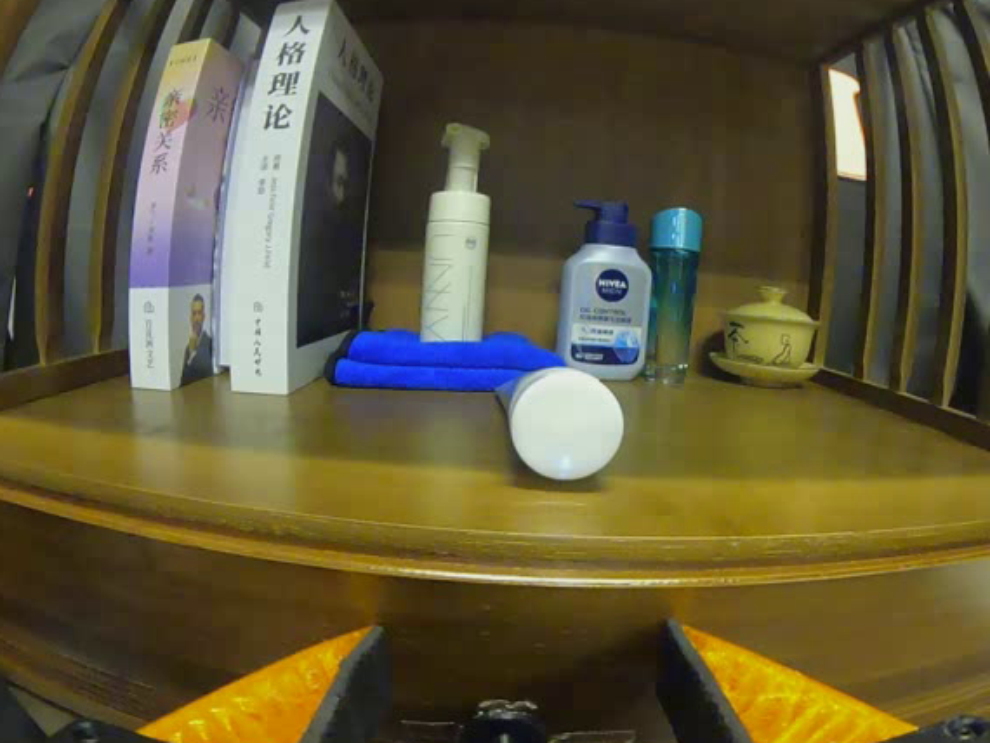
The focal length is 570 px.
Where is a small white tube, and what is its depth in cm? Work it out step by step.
Position in the image: (567, 419)
Edges: (513, 439), (619, 404)
Apparent span = √((619 - 513)² + (439 - 404)²) = 112 px
Physical span ≈ 3.5 cm
Depth = focal length × physical span / apparent span = 570 × 3.5 / 112 = 17.8 cm
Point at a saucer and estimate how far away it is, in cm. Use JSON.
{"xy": [768, 375], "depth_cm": 39.4}
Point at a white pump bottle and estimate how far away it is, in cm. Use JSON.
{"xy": [452, 306], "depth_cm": 36.1}
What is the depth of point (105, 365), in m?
0.27
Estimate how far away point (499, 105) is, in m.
0.43
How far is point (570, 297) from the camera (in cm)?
36.6
